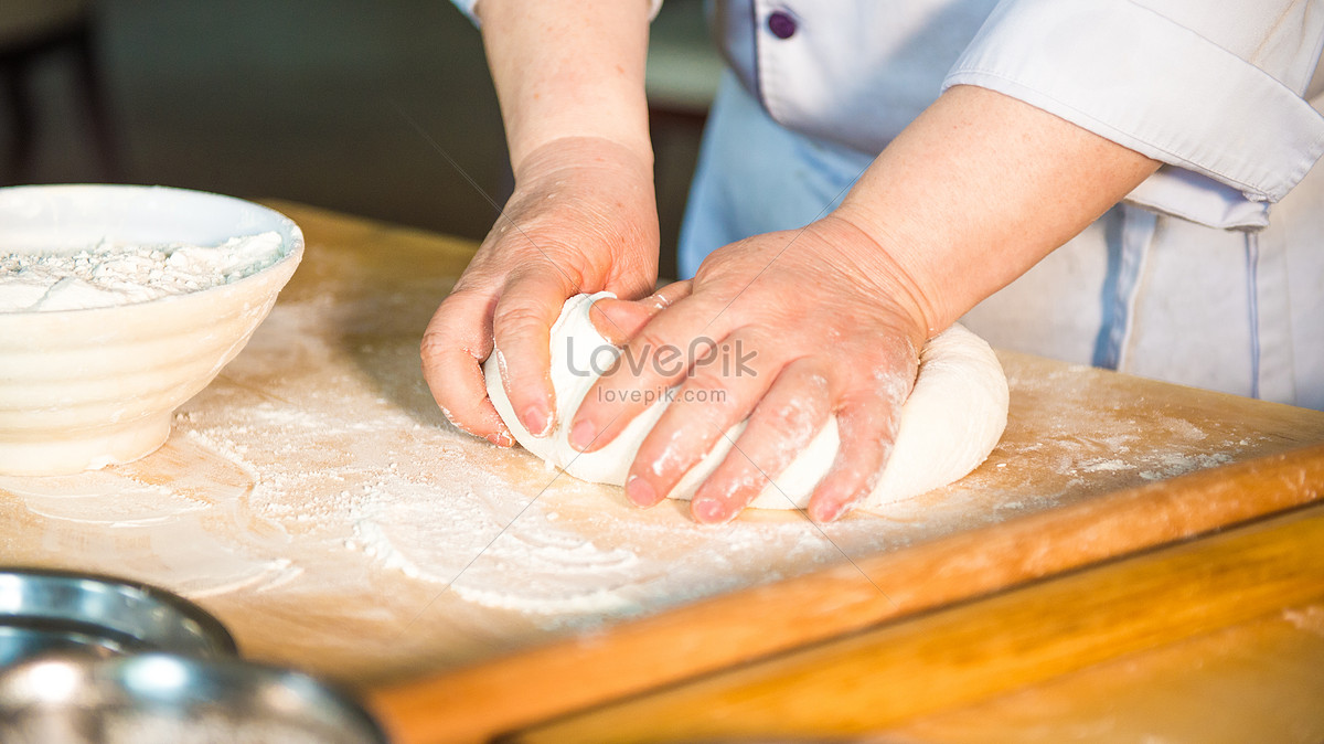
Operator: How much extra distance from the camera does pixel column 1114, row 305 have compared with the dough at column 913, row 467?
[a] 8.9 inches [b] 6.2 inches
Robot: a
Operator: How far into the scene is pixel column 1089, row 129, counting from the camera?
[a] 32.0 inches [b] 53.1 inches
Robot: a
Operator: What is the distance between the camera and pixel column 1003, row 70?
[a] 32.1 inches [b] 21.4 inches [c] 48.1 inches [d] 14.3 inches
Robot: a
Operator: Determine the distance from pixel column 322, row 563 to the dough at column 913, row 467.
[a] 7.4 inches [b] 4.9 inches [c] 17.3 inches [d] 11.3 inches
Robot: d
